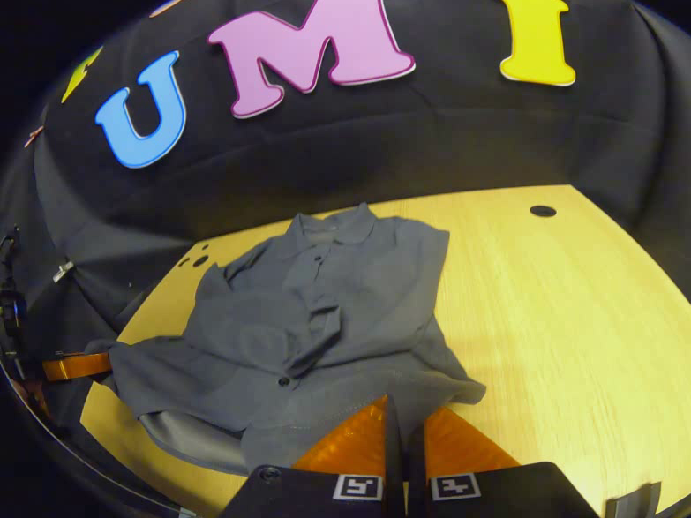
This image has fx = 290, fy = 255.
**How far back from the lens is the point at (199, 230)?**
77.2 centimeters

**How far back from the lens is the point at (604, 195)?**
46.1 centimeters

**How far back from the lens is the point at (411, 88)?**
42.2 centimeters

